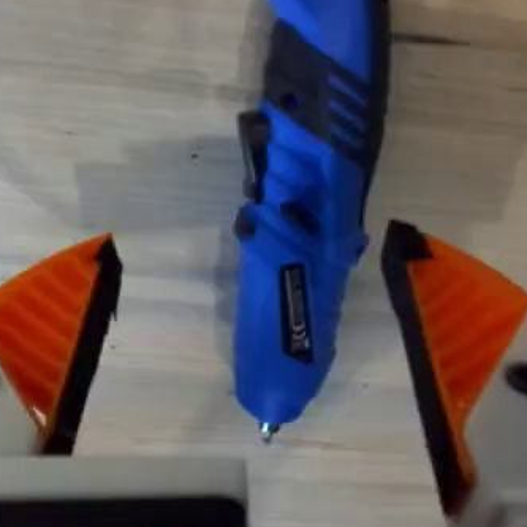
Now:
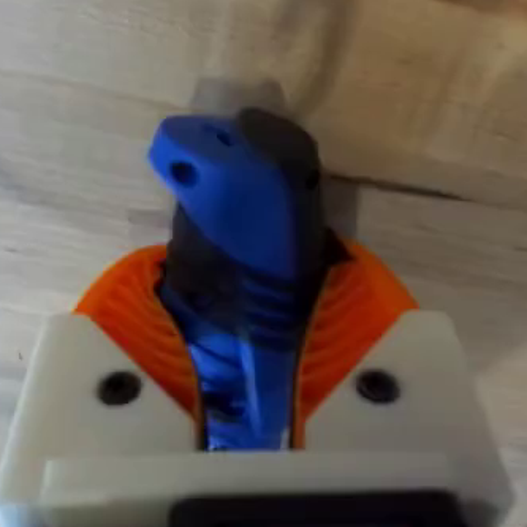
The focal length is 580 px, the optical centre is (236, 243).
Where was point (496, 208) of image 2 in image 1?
[488, 50]
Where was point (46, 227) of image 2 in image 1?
[99, 104]
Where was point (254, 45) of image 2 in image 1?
out of view
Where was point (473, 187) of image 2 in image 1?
[467, 31]
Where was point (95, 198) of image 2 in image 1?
[141, 71]
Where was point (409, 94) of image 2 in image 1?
out of view
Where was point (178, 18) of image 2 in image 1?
out of view
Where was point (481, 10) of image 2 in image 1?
out of view
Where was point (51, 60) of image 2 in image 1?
out of view
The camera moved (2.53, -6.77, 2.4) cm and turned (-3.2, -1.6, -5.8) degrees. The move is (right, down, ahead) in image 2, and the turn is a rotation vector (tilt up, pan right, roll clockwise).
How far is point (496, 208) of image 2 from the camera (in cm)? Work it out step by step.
Same point in image 1: (488, 50)
Lens distortion: small
With the camera's turn undone = (488, 50) rotated by (3.2, 1.6, 5.8) degrees = (533, 39)
Disparity in y = 39 − 208 = -169 px
Pixels from centre = 39 − 243 = -204 px
Depth = (focal length × move down − pixels from centre × move ahead) ÷ disparity = (580 × (-6.77) − (-204) × 2.4) ÷ (-169) = (-3926.6 − (-489.6)) ÷ (-169) = -3437 ÷ (-169) = 20.3 cm
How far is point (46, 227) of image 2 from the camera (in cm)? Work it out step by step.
Same point in image 1: (99, 104)
Lens distortion: small
With the camera's turn undone = (99, 104) rotated by (3.2, 1.6, 5.8) degrees = (130, 58)
Disparity in y = 58 − 227 = -169 px
Pixels from centre = 58 − 243 = -185 px
Depth = (focal length × move down − pixels from centre × move ahead) ÷ disparity = (580 × (-6.77) − (-185) × 2.4) ÷ (-169) = (-3926.6 − (-444)) ÷ (-169) = -3482.6 ÷ (-169) = 20.6 cm
